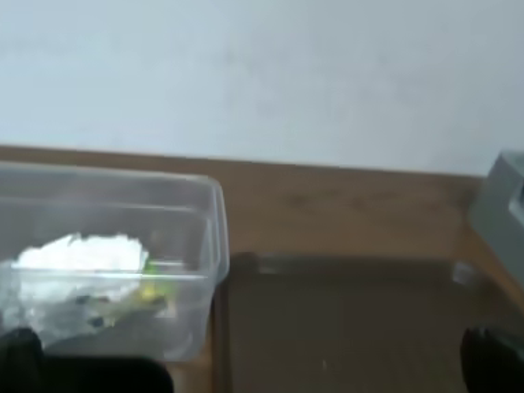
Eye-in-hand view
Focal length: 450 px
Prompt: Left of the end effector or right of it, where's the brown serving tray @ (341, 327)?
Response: Right.

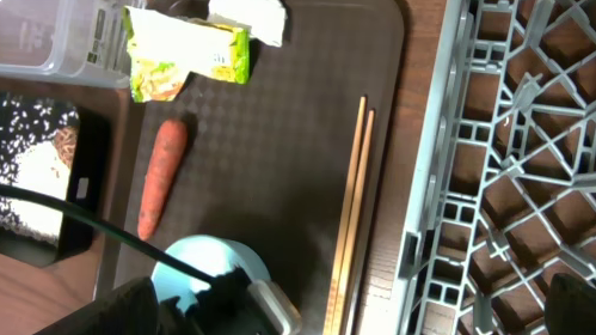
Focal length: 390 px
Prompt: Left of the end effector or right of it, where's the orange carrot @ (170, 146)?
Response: Left.

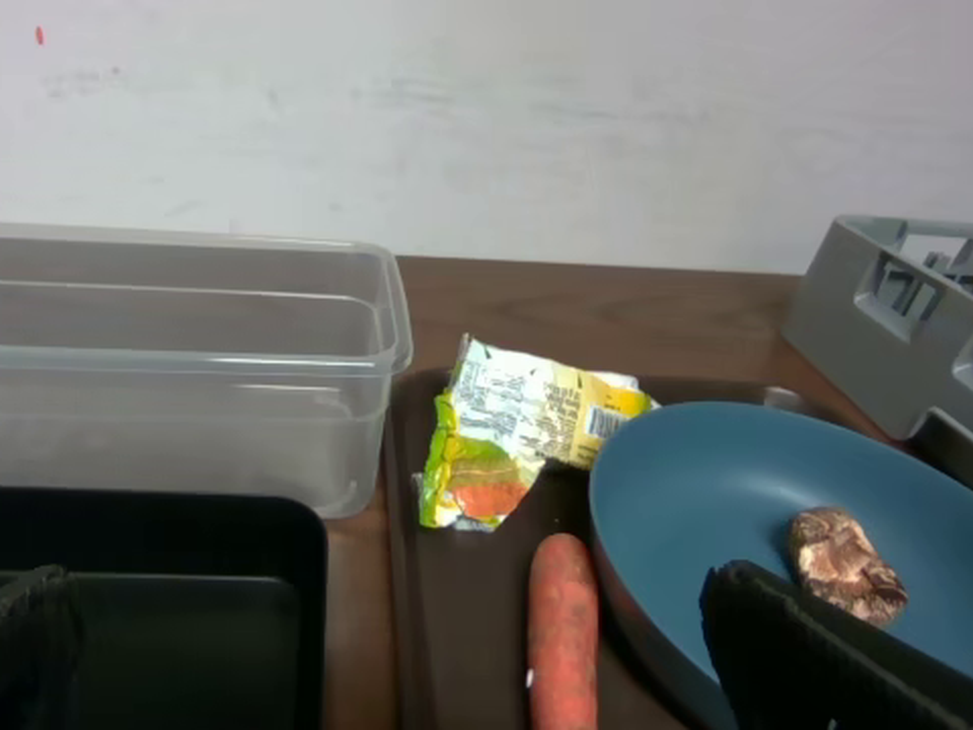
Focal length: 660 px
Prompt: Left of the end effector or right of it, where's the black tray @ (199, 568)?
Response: Left.

